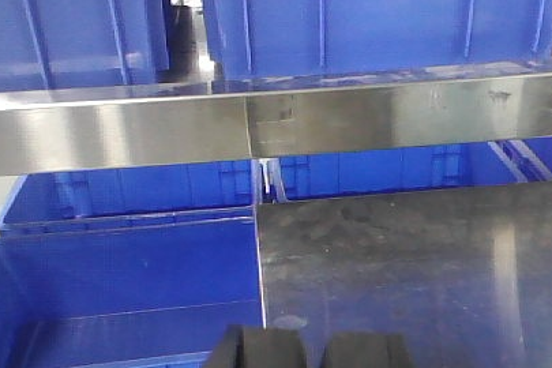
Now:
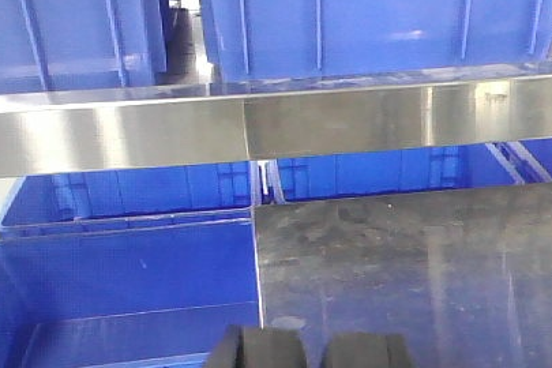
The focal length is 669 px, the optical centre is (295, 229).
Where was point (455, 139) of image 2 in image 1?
[459, 137]
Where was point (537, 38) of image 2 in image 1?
[541, 36]
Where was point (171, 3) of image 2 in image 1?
[173, 1]
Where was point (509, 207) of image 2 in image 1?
[512, 206]
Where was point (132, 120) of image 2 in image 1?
[134, 118]
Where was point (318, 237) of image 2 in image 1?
[320, 236]
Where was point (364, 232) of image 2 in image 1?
[366, 230]
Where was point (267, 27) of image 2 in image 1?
[270, 25]
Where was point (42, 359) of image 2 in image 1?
[44, 357]
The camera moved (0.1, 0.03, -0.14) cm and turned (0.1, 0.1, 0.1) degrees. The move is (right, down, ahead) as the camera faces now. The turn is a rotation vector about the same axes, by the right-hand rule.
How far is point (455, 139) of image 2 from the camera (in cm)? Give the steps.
Same point in image 1: (459, 137)
Lens distortion: small
Corrected for the turn = (459, 137) rotated by (-0.1, -0.1, -0.1) degrees = (458, 138)
Disparity in x = 458 - 455 = 3 px, too small to triangulate
Depth ≈ 57.8 cm
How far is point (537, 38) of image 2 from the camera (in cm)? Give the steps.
Same point in image 1: (541, 36)
Lens distortion: small
Corrected for the turn = (541, 36) rotated by (-0.1, -0.1, -0.1) degrees = (539, 37)
Disparity in x = 539 - 537 = 2 px, too small to triangulate
Depth ≈ 61.4 cm
